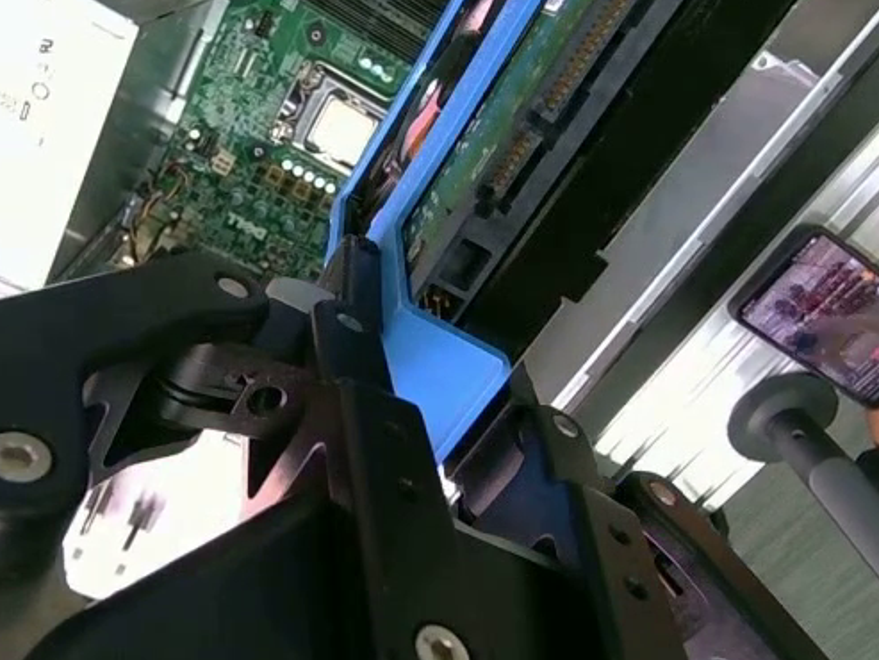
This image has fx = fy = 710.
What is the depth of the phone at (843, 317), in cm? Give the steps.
Real size: about 8.0 cm
Endpoints: (808, 368), (877, 268)
Size in pixels = sqrt((877 - 808)^2 + (368 - 268)^2) = 121 px
Depth = focal length * real size / size in pixels = 710 * 8.0 / 121 = 46.9 cm
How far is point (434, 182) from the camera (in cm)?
15.2
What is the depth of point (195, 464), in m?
0.566
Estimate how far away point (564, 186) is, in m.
0.123
